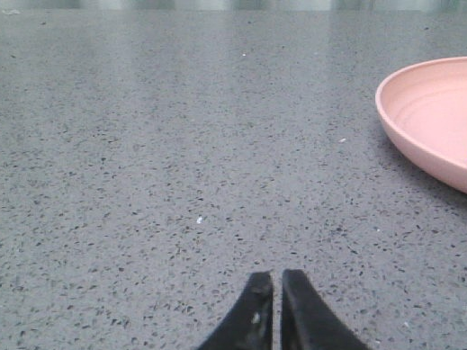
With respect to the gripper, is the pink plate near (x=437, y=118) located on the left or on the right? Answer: Right
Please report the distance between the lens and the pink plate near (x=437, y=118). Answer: 31 cm
